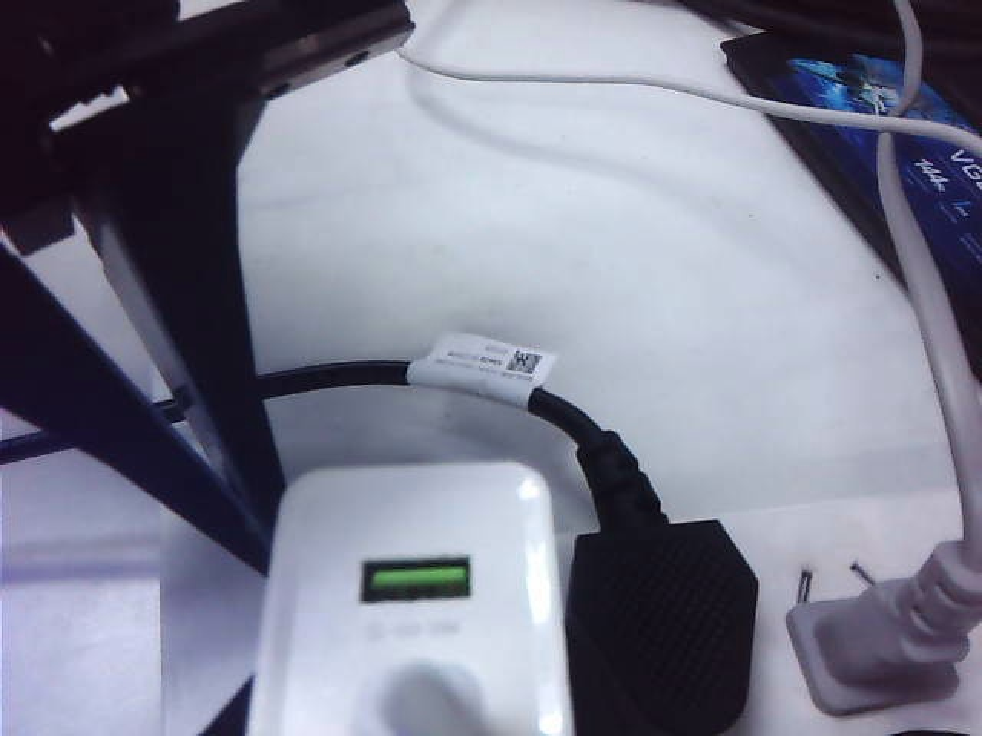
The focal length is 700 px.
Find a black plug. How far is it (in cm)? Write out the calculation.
Position in the image: (663, 594)
Edges: (570, 582), (755, 595)
Size in pixels = sqrt((755 - 570)**2 + (595 - 582)**2) = 185 px
Real size ~ 3.5 cm
Distance = focal length * real size / size in pixels = 700 * 3.5 / 185 = 13.2 cm
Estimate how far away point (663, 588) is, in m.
0.13
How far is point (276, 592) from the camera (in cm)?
9.4
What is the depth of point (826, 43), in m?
0.27
